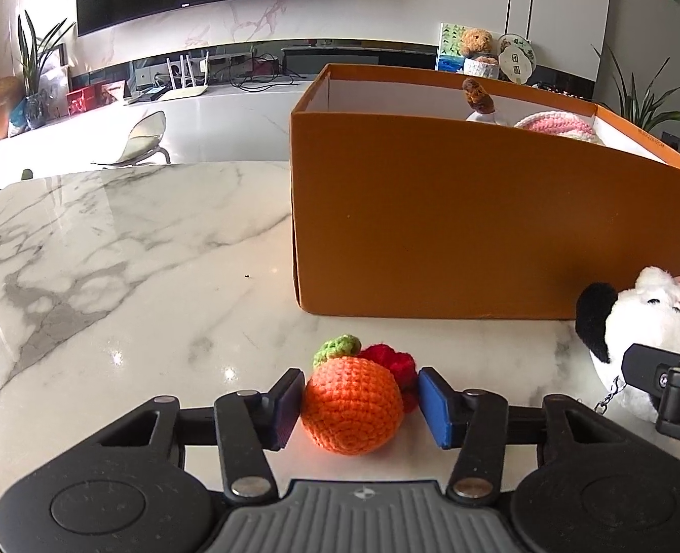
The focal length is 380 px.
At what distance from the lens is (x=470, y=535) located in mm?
48

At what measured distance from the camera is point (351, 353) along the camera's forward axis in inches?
5.94

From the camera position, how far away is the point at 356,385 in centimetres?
12.9

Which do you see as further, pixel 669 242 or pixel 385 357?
pixel 669 242

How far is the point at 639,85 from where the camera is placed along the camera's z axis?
125.6 cm

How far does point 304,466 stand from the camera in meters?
0.15

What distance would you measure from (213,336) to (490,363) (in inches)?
6.24

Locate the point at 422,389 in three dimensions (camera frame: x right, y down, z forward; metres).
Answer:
(0.030, 0.042, 0.134)

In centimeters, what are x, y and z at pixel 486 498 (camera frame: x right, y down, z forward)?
(2.6, 3.9, 5.5)

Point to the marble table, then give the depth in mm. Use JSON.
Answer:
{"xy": [109, 263], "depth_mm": 265}

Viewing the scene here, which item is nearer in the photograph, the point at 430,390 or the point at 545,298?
the point at 430,390

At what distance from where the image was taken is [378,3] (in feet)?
4.05

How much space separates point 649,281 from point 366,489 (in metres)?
0.20

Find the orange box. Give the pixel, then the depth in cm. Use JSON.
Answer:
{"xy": [489, 232], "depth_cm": 18.3}

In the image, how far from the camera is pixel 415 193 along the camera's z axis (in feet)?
0.56

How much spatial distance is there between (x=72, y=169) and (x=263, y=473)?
1949 mm

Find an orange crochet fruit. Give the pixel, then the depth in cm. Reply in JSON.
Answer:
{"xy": [353, 411], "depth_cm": 12.4}

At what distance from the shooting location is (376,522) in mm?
52

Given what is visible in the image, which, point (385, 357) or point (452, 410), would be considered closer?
point (452, 410)

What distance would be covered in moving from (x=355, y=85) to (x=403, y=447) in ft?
1.02
